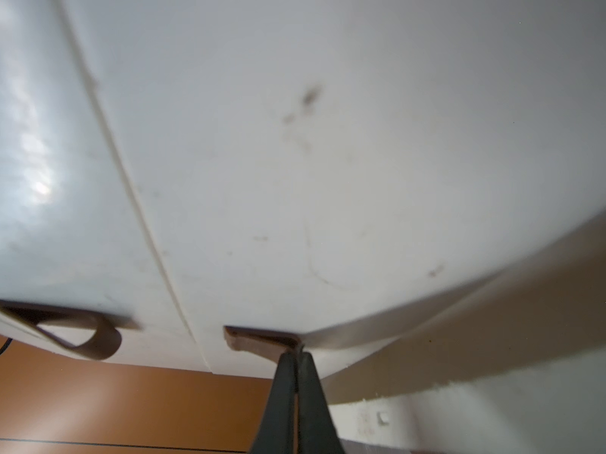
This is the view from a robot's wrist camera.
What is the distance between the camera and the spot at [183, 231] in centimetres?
Looks like 4.7 cm.
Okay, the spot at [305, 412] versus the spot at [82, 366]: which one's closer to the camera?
That would be the spot at [305, 412].
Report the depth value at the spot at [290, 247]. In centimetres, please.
The spot at [290, 247] sits about 5.0 cm away.
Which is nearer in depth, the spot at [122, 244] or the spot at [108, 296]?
It looks like the spot at [122, 244] is nearer.
